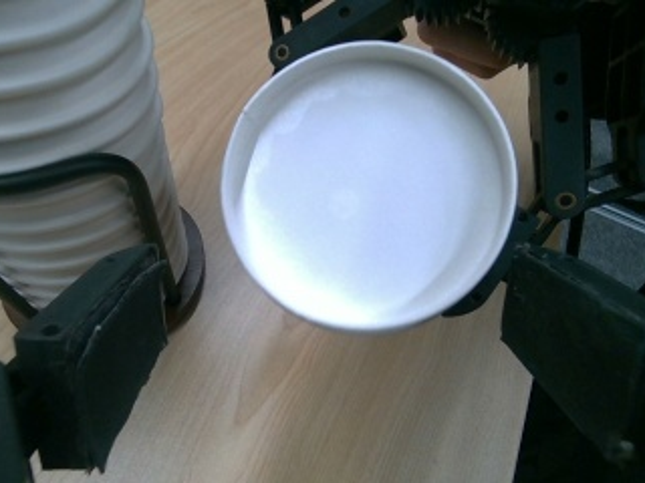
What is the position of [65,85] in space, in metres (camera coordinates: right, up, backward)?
(-0.068, 0.041, -0.110)

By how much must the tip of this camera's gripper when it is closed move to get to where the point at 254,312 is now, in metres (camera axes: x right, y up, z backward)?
(-0.039, -0.032, -0.128)

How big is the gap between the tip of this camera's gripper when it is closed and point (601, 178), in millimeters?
85

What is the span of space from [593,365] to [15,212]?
0.514ft

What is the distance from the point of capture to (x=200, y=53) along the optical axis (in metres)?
0.367

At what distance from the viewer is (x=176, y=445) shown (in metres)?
0.198

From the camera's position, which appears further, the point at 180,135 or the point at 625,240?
the point at 625,240

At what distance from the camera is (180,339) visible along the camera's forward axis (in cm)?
22.7

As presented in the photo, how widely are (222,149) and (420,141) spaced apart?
0.759 feet

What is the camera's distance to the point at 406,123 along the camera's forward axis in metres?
0.101

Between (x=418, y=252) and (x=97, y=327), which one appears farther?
(x=418, y=252)

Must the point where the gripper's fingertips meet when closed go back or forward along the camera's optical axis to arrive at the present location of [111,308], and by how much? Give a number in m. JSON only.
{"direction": "back", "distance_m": 0.042}

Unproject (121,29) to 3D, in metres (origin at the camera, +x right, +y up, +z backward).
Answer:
(-0.056, 0.059, -0.117)

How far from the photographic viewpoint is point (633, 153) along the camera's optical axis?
0.406 ft

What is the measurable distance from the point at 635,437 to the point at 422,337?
0.182 metres

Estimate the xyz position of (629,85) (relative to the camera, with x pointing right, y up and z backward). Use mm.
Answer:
(84, 43, -126)

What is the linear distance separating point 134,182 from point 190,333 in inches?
4.43

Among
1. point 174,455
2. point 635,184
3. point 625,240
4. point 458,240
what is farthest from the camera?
point 625,240

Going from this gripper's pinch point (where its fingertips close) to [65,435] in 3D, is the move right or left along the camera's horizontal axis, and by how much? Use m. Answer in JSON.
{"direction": "left", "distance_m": 0.040}

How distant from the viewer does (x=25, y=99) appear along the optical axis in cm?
10.6

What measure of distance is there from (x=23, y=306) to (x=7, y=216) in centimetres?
7.0

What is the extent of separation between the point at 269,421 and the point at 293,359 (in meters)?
0.034

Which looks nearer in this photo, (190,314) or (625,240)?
(190,314)

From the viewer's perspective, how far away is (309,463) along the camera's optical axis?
20.4cm

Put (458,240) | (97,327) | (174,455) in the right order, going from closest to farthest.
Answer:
(97,327), (458,240), (174,455)

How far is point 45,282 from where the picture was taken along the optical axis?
165 millimetres

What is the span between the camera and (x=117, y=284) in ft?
0.251
